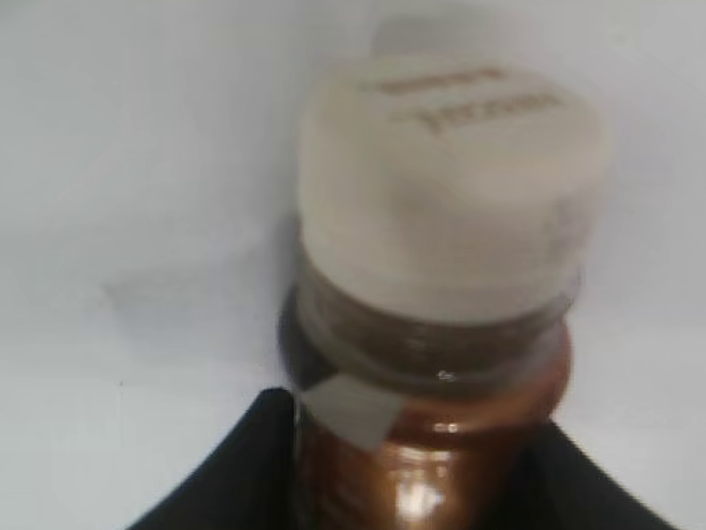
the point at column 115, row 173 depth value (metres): 0.106
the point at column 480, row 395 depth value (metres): 0.075
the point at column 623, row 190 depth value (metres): 0.102
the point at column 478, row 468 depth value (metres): 0.077
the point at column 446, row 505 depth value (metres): 0.078
